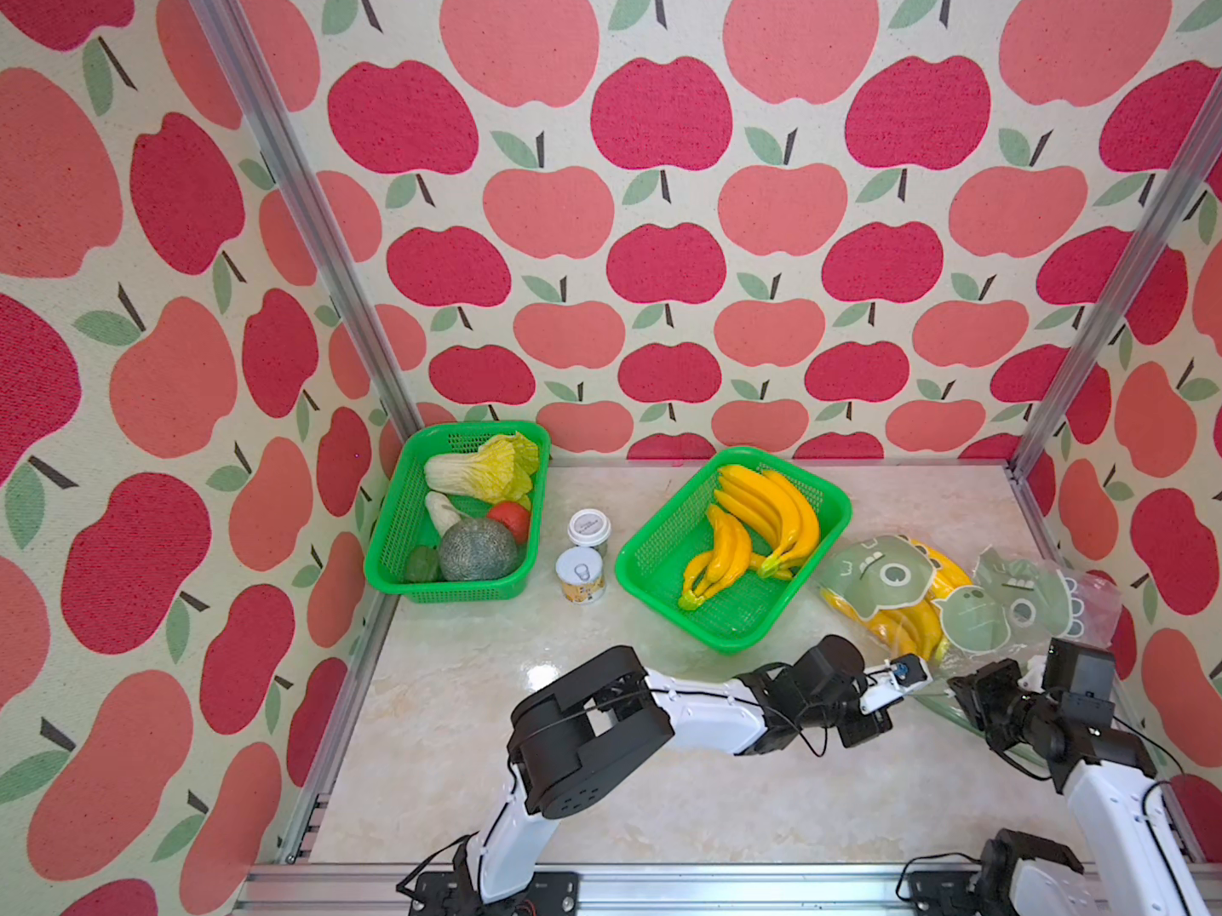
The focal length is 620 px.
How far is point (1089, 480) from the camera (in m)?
1.047
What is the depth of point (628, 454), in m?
1.263
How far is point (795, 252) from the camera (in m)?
0.971
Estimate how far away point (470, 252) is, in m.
0.949
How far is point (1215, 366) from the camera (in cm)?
81.1
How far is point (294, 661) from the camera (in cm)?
83.9
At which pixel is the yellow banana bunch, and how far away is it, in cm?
(776, 507), 104.3 cm
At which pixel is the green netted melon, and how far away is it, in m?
(471, 547), 0.961 m
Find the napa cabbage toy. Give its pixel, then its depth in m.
(500, 469), 1.086 m
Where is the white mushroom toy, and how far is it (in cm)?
(442, 514), 110.1 cm
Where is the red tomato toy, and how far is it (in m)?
(512, 514), 1.057 m
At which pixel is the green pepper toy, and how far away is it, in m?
(424, 560), 1.015 m
